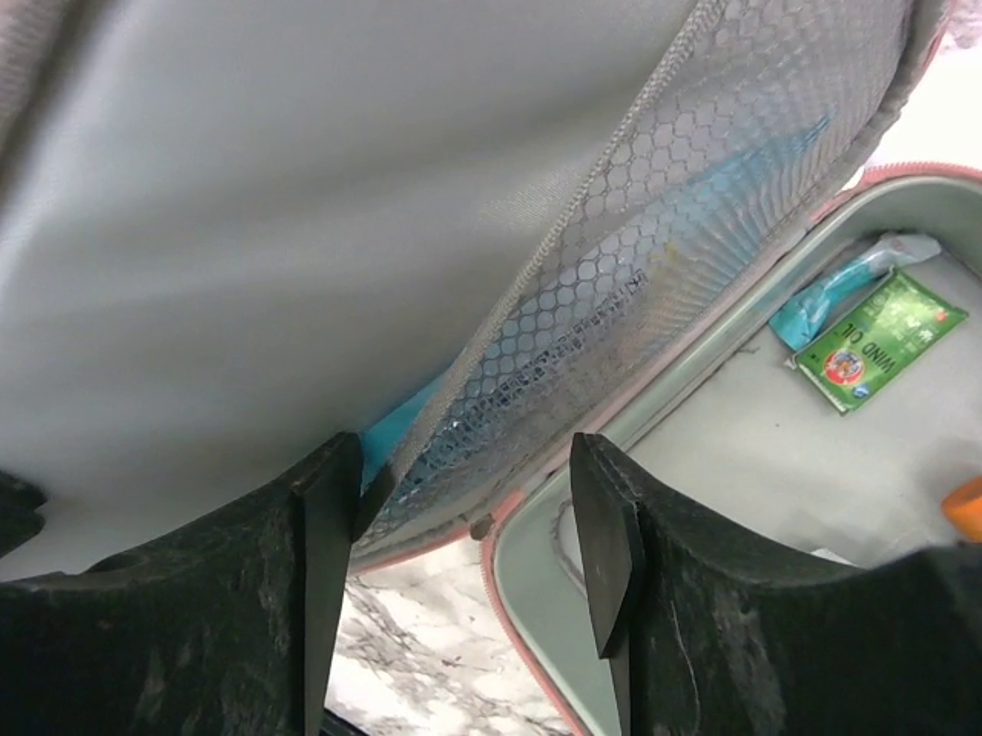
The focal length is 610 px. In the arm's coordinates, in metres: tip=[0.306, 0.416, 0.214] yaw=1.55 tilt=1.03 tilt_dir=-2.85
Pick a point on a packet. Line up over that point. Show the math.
Packet: pixel (887, 330)
Going straight down, the gripper lands at: (466, 444)
Error right in the picture ≈ 0.111 m
Error up in the picture ≈ 0.041 m
Picture right, in the arm's axes = (cos(yaw), sin(yaw)) = (cos(1.55), sin(1.55)) = (0.021, 1.000)
Picture up, in the arm's axes = (-sin(yaw), cos(yaw)) = (-1.000, 0.021)
Move = error right × picture right + error up × picture up = 0.111 × (0.021, 1.000) + 0.041 × (-1.000, 0.021) = (-0.039, 0.112) m
New position = tip + move = (0.306, 0.416) + (-0.039, 0.112) = (0.267, 0.528) m
Length of the move = √((-0.039)² + 0.112²) = 0.119 m
Lined up already (within 0.02 m)? 0.119 ≥ 0.02, so no
